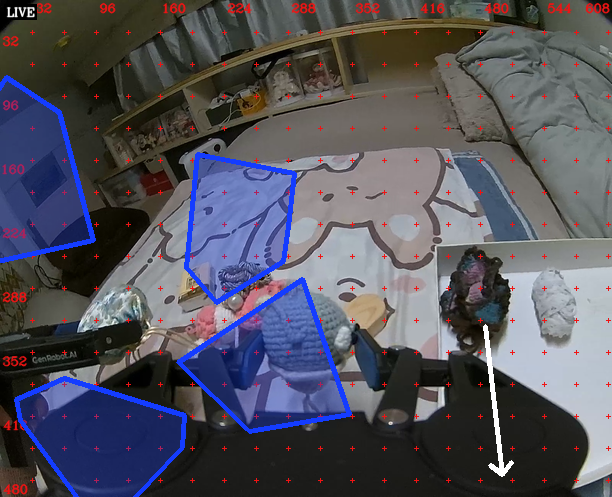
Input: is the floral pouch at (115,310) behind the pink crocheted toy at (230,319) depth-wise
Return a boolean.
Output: False
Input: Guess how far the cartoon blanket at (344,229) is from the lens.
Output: That's 44.5 cm.
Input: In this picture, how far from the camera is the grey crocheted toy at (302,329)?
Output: It's roughly 12.0 cm from the lens.
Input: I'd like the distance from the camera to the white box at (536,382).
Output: It's roughly 19.7 cm from the lens.
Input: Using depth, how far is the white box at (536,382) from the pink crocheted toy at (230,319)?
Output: Somewhere around 34.1 cm.
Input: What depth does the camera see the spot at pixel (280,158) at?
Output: Somewhere near 72.9 cm.
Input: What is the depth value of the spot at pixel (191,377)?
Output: Somewhere near 8.5 cm.
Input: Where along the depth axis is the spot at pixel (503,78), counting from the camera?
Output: Roughly 46.2 cm.
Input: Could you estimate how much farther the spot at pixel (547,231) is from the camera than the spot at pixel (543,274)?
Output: Around 10.3 cm, I think.
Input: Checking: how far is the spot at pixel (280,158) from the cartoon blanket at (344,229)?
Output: Estimated: 39.2 cm.
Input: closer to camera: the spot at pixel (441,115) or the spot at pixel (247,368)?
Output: The spot at pixel (247,368).
